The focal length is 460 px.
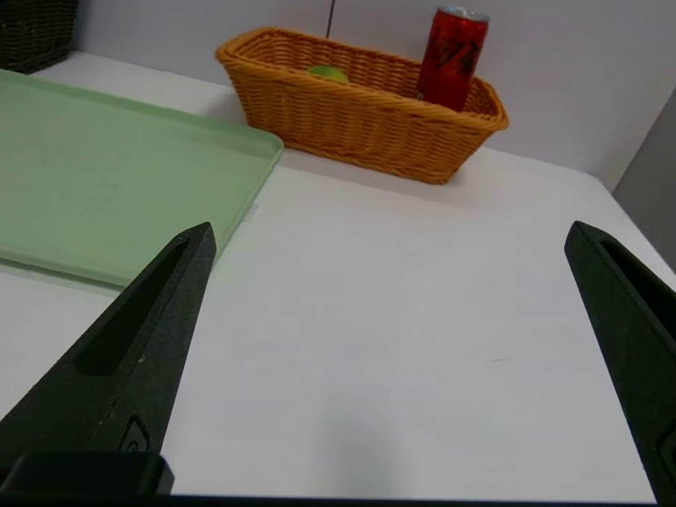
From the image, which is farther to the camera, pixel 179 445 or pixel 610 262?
pixel 179 445

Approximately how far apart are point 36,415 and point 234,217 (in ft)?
1.01

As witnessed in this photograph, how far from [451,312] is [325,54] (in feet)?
1.29

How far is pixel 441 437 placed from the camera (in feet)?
0.77

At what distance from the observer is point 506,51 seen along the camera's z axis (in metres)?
0.55

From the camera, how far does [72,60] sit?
1.938ft

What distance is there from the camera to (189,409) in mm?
223

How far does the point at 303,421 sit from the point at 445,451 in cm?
7.3

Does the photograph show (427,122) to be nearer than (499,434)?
No

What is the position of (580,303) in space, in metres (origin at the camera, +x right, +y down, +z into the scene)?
(0.194, 0.040, 0.358)

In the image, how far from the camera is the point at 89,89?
1.708 feet

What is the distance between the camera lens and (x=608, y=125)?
58.4cm

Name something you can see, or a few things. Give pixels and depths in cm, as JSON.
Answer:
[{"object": "red soda can", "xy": [452, 58], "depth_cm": 45.6}, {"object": "flat green tray", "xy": [35, 177], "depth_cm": 35.7}]

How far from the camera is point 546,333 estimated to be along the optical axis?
1.050 ft

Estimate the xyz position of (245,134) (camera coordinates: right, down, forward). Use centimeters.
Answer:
(-9.7, -12.6, 48.3)

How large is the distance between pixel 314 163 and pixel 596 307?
1.307 ft

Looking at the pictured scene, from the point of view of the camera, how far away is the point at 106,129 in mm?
443

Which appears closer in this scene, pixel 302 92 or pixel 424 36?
pixel 302 92
